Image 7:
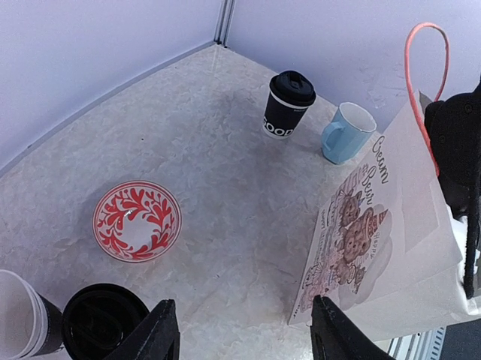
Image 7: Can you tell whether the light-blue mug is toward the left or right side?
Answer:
Right
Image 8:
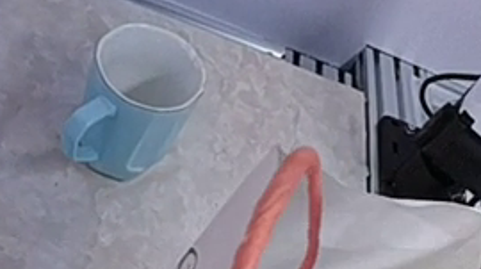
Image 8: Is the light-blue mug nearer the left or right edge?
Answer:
Left
